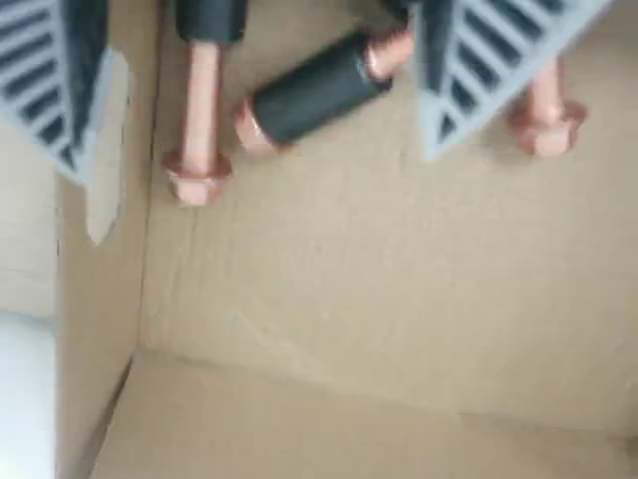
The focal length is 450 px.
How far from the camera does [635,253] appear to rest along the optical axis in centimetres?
18.3
